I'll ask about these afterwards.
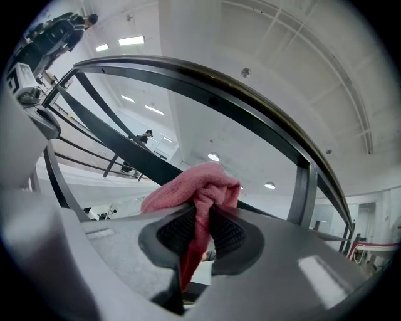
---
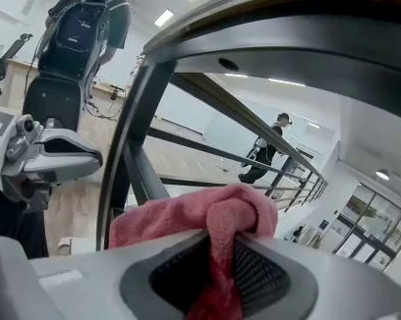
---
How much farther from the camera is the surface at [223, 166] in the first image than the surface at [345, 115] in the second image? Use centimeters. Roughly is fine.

342 centimetres

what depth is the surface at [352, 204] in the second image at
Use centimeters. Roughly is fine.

Around 393 centimetres

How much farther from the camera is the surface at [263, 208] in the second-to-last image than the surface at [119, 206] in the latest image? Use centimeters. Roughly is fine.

419 centimetres

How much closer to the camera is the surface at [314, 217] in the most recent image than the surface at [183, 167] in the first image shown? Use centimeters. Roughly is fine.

213 centimetres

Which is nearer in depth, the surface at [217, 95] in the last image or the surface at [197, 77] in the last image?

The surface at [197, 77] in the last image

